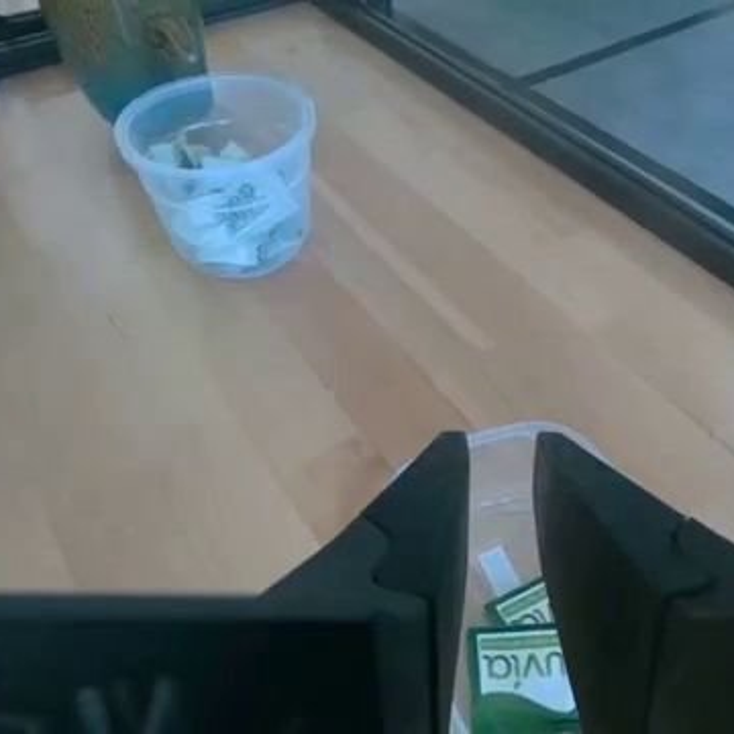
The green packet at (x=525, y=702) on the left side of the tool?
Nope.
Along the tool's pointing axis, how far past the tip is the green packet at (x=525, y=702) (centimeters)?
8.2
